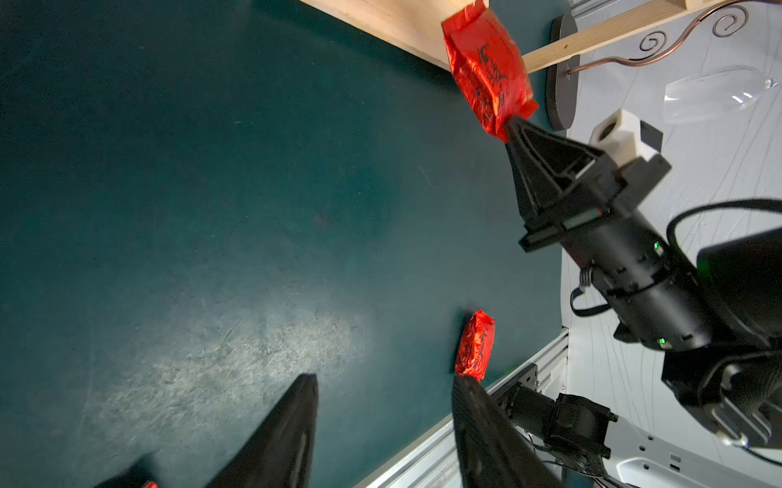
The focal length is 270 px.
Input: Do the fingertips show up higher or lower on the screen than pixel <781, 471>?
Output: higher
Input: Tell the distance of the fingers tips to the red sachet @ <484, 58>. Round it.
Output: 23 centimetres
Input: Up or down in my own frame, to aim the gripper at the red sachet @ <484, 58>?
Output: up
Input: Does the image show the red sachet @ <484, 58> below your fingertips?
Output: no
